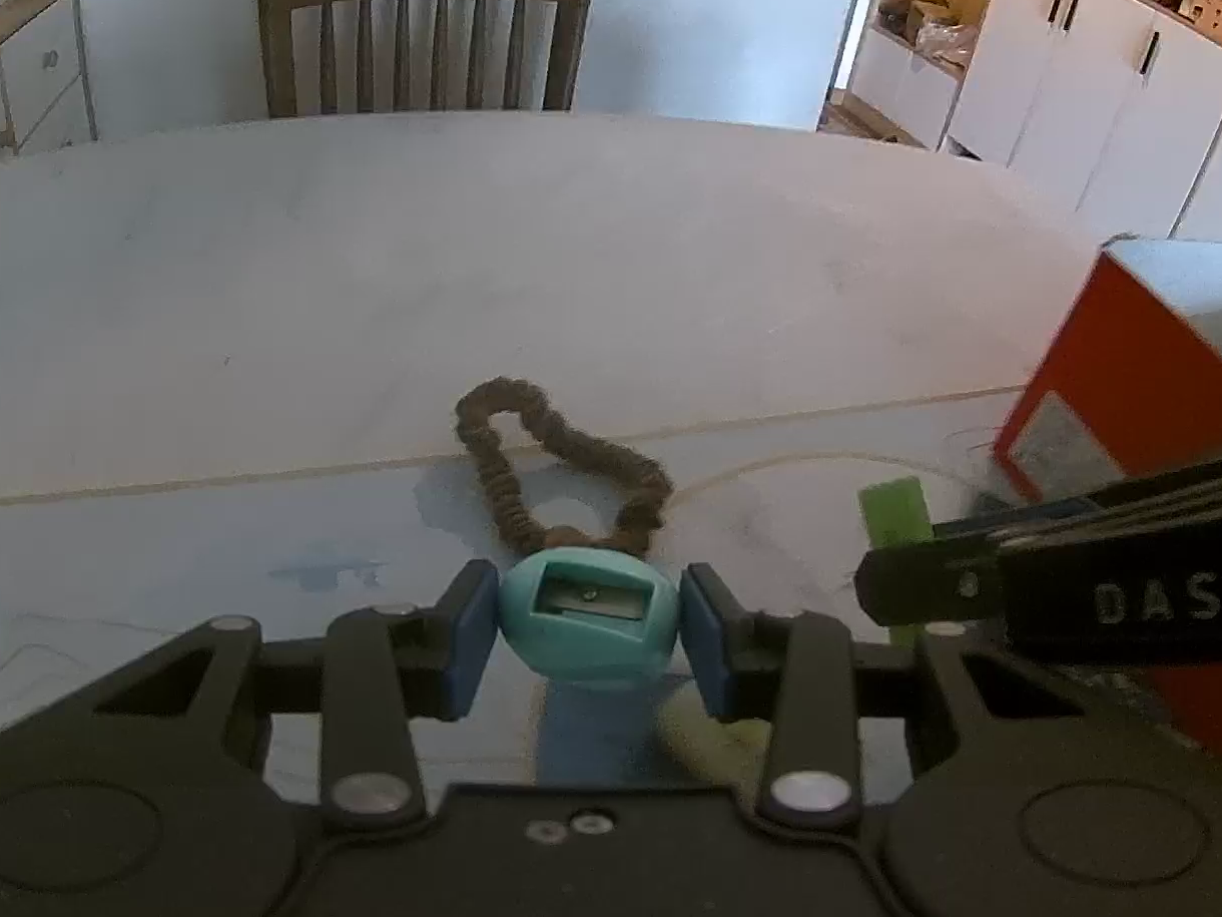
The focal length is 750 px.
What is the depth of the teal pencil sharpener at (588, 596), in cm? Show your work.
Real span: about 2.6 cm
Endpoints: (580, 685), (594, 547)
Span in pixels = sqrt((594 - 580)^2 + (685 - 547)^2) = 139 px
Depth = focal length * real span / span in pixels = 750 * 2.6 / 139 = 14.0 cm
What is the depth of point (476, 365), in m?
0.30
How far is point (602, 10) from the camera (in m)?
1.08
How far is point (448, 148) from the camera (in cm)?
43.1
